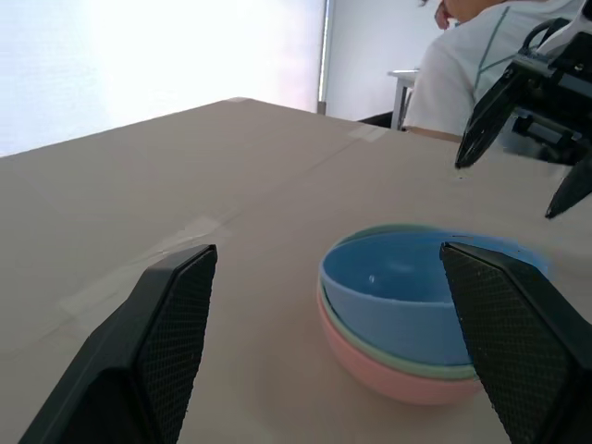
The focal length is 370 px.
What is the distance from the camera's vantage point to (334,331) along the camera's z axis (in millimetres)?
224

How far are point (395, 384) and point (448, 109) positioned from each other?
2.508ft

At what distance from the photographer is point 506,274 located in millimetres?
74

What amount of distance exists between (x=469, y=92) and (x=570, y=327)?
884mm

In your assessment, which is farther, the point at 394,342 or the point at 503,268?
the point at 394,342

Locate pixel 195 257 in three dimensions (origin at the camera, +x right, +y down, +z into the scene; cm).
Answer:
(-2.4, 0.8, 8.7)

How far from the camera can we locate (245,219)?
1.410 feet

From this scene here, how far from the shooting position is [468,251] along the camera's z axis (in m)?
0.09

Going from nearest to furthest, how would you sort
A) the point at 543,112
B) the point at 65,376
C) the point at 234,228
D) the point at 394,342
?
1. the point at 65,376
2. the point at 394,342
3. the point at 543,112
4. the point at 234,228

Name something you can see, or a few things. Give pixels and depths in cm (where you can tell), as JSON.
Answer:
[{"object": "green bowl", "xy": [407, 363], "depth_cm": 19.6}, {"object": "white shirt", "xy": [462, 75], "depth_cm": 81.3}, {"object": "blue bowl", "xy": [398, 296]}, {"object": "pink bowl", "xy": [384, 375], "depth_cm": 20.7}]

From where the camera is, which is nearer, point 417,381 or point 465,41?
point 417,381

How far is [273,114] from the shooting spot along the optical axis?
827mm

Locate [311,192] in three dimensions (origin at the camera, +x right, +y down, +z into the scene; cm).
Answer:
(2.1, -4.1, 49.8)

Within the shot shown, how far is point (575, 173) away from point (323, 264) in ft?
0.55

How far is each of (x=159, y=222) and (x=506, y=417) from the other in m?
0.40

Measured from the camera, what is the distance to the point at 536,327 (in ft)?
0.21

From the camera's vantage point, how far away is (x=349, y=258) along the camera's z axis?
0.896ft

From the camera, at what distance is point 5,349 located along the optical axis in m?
0.26
